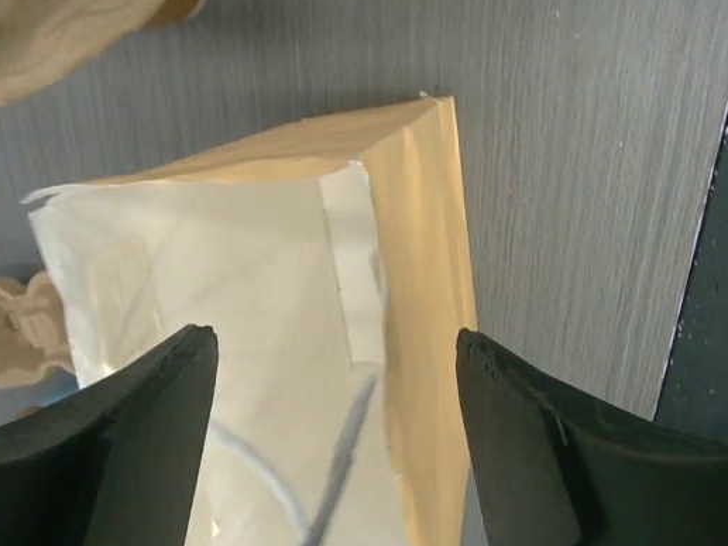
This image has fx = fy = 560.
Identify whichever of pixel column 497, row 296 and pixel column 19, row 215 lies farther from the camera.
That would be pixel column 19, row 215.
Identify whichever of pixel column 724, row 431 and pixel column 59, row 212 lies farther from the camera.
That would be pixel column 724, row 431.
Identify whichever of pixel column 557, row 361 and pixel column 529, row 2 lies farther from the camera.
That would be pixel column 557, row 361.
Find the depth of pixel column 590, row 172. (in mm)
Depth: 380 mm.
